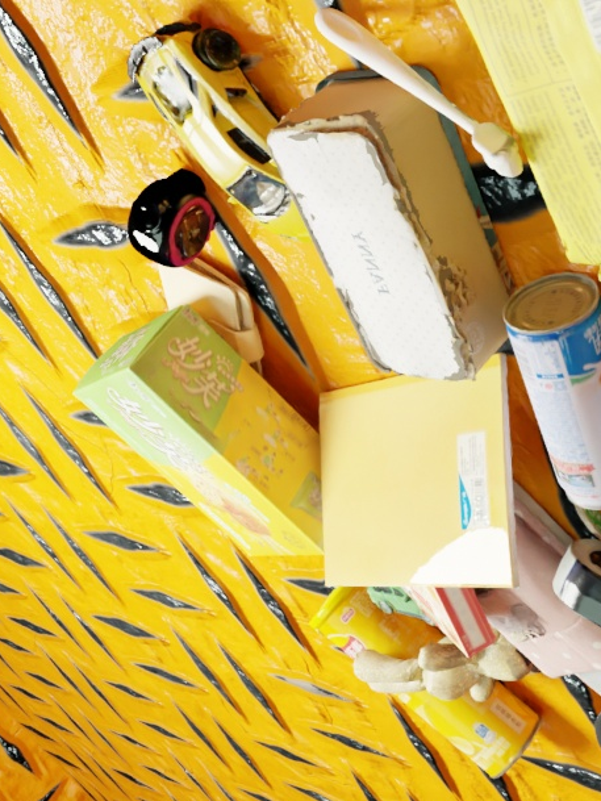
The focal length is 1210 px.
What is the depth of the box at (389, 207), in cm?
66.6
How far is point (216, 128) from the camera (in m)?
0.69
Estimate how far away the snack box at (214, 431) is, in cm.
94.6
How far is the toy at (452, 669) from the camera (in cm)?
97.5
